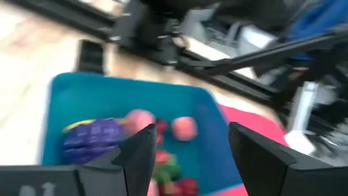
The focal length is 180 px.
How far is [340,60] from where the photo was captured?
360 mm

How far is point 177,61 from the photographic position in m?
0.340

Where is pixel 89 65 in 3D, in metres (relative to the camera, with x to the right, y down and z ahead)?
(-0.120, -0.047, 0.244)

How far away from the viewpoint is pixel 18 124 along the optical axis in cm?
16.8

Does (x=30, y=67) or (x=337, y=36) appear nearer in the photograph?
(x=30, y=67)

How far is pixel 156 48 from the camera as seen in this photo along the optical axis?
328 millimetres

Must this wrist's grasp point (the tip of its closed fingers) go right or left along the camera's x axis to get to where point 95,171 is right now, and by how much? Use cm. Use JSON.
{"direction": "left", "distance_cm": 2.9}

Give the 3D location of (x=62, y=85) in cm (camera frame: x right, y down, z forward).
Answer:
(-9.8, -1.2, 15.1)

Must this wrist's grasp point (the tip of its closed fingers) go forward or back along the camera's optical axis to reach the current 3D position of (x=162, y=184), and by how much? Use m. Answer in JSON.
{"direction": "forward", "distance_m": 0.055}

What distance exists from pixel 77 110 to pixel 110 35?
17.3cm

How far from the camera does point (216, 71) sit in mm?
365

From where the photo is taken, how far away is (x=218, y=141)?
21.0 cm

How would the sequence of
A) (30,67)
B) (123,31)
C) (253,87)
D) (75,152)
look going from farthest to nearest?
(253,87), (123,31), (30,67), (75,152)

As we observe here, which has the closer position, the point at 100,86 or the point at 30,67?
the point at 100,86

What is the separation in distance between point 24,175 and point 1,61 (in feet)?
0.798

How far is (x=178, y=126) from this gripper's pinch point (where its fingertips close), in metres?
0.123

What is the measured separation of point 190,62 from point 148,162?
29.7 cm

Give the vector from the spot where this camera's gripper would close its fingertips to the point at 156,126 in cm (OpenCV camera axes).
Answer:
(-3.3, 1.3, 10.5)

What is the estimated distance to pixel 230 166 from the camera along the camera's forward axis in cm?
18.6

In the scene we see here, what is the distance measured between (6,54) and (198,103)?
24.3cm

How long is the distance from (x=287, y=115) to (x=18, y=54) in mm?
527

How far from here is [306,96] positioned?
40.2 centimetres

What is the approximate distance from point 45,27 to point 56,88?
18.5cm

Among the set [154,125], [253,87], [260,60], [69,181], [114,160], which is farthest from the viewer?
[253,87]

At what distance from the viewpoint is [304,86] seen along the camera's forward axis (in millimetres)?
404

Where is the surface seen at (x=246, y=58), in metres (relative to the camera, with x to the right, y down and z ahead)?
(0.143, -0.084, 0.356)

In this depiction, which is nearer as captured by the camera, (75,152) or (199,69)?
(75,152)
